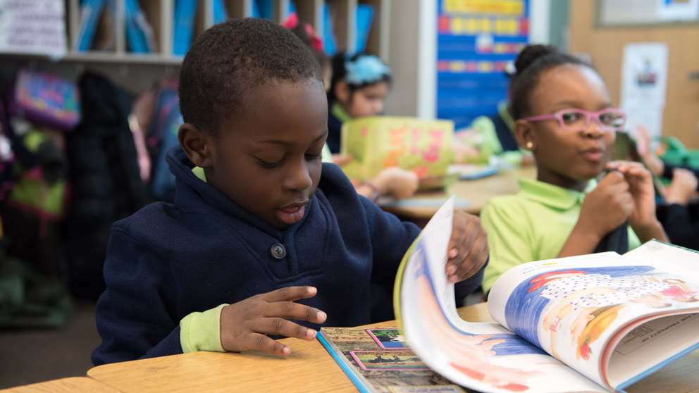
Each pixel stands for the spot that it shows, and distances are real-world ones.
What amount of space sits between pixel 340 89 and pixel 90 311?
5.72 feet

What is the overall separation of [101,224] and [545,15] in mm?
3728

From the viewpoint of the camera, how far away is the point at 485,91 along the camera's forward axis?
4.91 m

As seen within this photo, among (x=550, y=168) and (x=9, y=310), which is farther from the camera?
(x=9, y=310)

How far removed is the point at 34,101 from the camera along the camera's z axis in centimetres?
318

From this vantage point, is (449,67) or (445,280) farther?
(449,67)

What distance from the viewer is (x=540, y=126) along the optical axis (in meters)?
1.46

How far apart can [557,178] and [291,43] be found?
80 centimetres

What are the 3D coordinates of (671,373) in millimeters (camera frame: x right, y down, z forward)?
(365, 201, 707)

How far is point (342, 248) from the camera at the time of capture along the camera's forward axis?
103 cm

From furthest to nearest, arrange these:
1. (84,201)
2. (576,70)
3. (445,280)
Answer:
(84,201), (576,70), (445,280)

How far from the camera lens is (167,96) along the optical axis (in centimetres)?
357

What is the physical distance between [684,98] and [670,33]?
1.57ft

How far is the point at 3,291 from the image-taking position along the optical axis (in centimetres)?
286

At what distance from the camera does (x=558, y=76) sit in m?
1.46

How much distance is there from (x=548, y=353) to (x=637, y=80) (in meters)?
4.37

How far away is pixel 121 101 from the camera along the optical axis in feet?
11.2

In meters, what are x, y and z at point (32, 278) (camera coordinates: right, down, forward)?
(-1.60, 0.41, 3.14)

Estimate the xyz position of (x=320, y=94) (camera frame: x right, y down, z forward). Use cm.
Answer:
(-4, -15, 92)

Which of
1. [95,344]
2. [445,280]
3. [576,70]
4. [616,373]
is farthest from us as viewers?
[95,344]

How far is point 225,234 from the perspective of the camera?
0.93m

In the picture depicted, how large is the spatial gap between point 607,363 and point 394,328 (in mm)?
299
